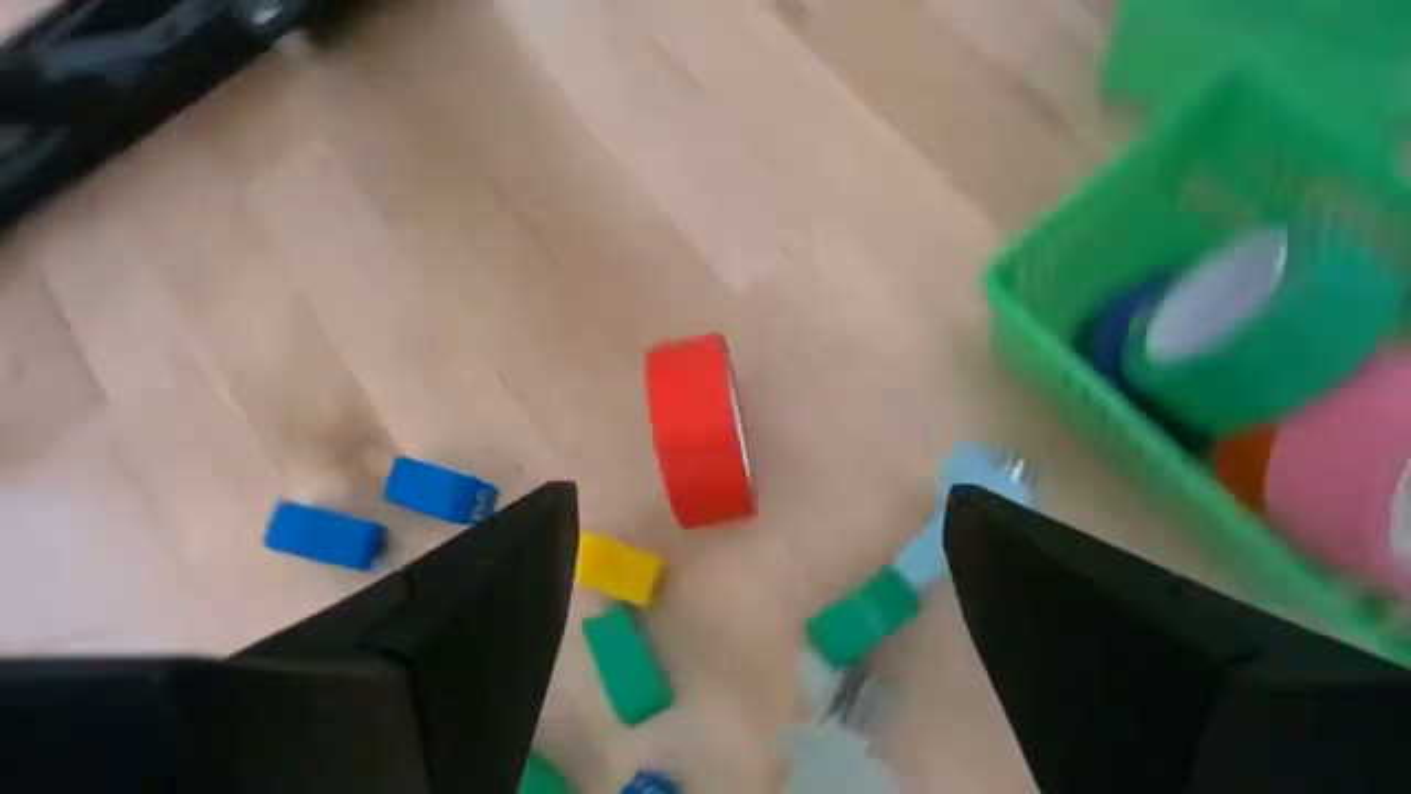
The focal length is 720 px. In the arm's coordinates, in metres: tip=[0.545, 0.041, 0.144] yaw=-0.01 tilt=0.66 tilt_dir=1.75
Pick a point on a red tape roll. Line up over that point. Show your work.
Red tape roll: pixel (693, 404)
Spot straight below the gripper: (794, 568)
Gap right in the image ≈ -0.026 m
Gap up in the image ≈ 0.044 m
Image right, in the arm's axes = (cos(yaw), sin(yaw)) = (cos(-0.01), sin(-0.01)) = (1.000, -0.010)
Image up, in the arm's axes = (-sin(yaw), cos(yaw)) = (0.010, 1.000)
Move = gap right × image right + gap up × image up = -0.026 × (1.000, -0.010) + 0.044 × (0.010, 1.000) = (-0.026, 0.044) m
Target = tip + move = (0.545, 0.041) + (-0.026, 0.044) = (0.519, 0.085) m
Distance to move = √((-0.026)² + 0.044²) = 0.051 m
Lined up already (within 0.02 m)? 0.051 ≥ 0.02, so no
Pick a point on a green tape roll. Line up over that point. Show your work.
Green tape roll: pixel (1271, 318)
Spot straight below the gripper: (794, 568)
Gap right in the image ≈ 0.122 m
Gap up in the image ≈ 0.056 m
Image right, in the arm's axes = (cos(yaw), sin(yaw)) = (cos(-0.01), sin(-0.01)) = (1.000, -0.010)
Image up, in the arm's axes = (-sin(yaw), cos(yaw)) = (0.010, 1.000)
Move = gap right × image right + gap up × image up = 0.122 × (1.000, -0.010) + 0.056 × (0.010, 1.000) = (0.123, 0.055) m
Target = tip + move = (0.545, 0.041) + (0.123, 0.055) = (0.668, 0.096) m
Distance to move = √(0.123² + 0.055²) = 0.135 m
Lined up already (within 0.02 m)? 0.135 ≥ 0.02, so no
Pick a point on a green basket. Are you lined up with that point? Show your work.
Green basket: pixel (1246, 157)
Spot straight below the gripper: (794, 568)
Gap right in the image ≈ 0.153 m
Gap up in the image ≈ 0.129 m
Image right, in the arm's axes = (cos(yaw), sin(yaw)) = (cos(-0.01), sin(-0.01)) = (1.000, -0.010)
Image up, in the arm's axes = (-sin(yaw), cos(yaw)) = (0.010, 1.000)
Move = gap right × image right + gap up × image up = 0.153 × (1.000, -0.010) + 0.129 × (0.010, 1.000) = (0.154, 0.127) m
Target = tip + move = (0.545, 0.041) + (0.154, 0.127) = (0.699, 0.168) m
Distance to move = √(0.154² + 0.127²) = 0.200 m
Lined up (within 0.02 m)? 0.200 ≥ 0.02, so no
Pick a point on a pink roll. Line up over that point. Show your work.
Pink roll: pixel (1339, 475)
Spot straight below the gripper: (794, 568)
Gap right in the image ≈ 0.135 m
Gap up in the image ≈ 0.018 m
Image right, in the arm's axes = (cos(yaw), sin(yaw)) = (cos(-0.01), sin(-0.01)) = (1.000, -0.010)
Image up, in the arm's axes = (-sin(yaw), cos(yaw)) = (0.010, 1.000)
Move = gap right × image right + gap up × image up = 0.135 × (1.000, -0.010) + 0.018 × (0.010, 1.000) = (0.135, 0.017) m
Target = tip + move = (0.545, 0.041) + (0.135, 0.017) = (0.680, 0.058) m
Distance to move = √(0.135² + 0.017²) = 0.136 m
Lined up already (within 0.02 m)? 0.136 ≥ 0.02, so no
